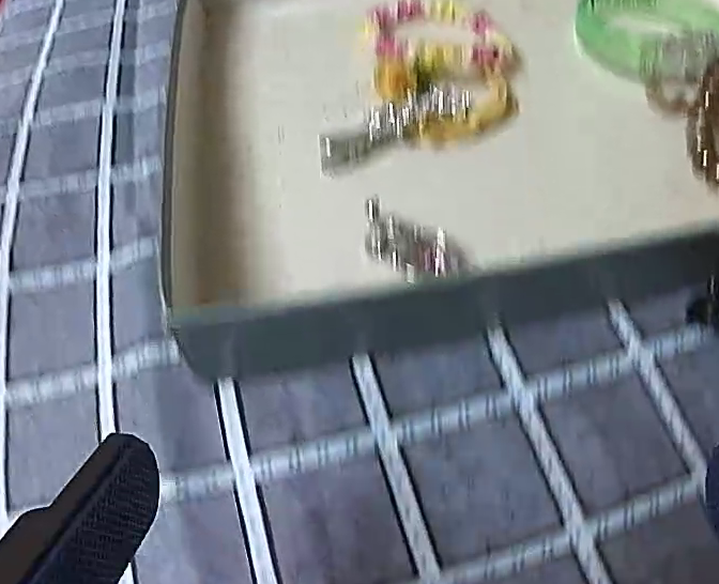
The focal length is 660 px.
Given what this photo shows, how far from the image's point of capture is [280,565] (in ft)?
0.51

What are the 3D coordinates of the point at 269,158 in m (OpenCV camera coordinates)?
(-0.033, -0.048, 0.237)

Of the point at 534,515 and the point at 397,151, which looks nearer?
the point at 534,515

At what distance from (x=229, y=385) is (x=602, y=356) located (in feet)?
0.36

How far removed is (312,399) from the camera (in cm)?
18.3

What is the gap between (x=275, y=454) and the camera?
0.17 metres

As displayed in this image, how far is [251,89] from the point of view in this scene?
0.865 feet

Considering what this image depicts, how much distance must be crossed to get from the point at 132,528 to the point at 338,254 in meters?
0.12

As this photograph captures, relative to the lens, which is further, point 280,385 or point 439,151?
point 439,151

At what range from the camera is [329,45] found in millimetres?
280

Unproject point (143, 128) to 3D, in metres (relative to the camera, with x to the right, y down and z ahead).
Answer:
(-0.090, -0.066, 0.258)

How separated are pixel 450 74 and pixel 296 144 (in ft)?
0.22

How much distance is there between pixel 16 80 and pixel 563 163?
25.8 cm

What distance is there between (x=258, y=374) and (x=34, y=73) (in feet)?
0.68

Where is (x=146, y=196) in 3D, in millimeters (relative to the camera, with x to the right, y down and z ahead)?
(-80, -34, 235)

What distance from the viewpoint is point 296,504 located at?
0.543ft

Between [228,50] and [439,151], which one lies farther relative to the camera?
[228,50]

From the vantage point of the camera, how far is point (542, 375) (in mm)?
182

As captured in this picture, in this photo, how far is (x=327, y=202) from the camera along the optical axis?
0.22m

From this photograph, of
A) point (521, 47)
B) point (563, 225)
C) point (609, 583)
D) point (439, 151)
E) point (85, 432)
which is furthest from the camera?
point (521, 47)

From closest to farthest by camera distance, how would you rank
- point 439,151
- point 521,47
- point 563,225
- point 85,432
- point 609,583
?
1. point 609,583
2. point 85,432
3. point 563,225
4. point 439,151
5. point 521,47

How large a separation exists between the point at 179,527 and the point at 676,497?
5.20 inches

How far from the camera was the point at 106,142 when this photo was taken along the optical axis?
25.3 centimetres
